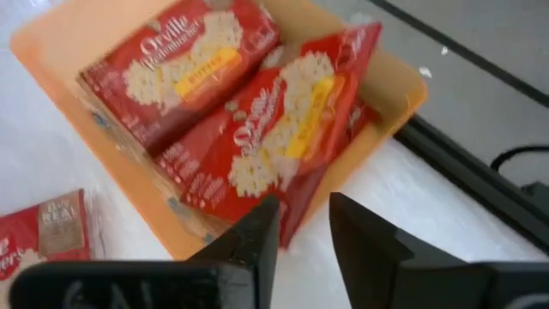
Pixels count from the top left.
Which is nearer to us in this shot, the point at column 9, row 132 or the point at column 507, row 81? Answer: the point at column 9, row 132
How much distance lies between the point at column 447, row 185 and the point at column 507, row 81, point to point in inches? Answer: 50.0 inches
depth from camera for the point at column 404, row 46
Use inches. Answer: 47.9 inches
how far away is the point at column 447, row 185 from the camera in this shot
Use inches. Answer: 8.6 inches
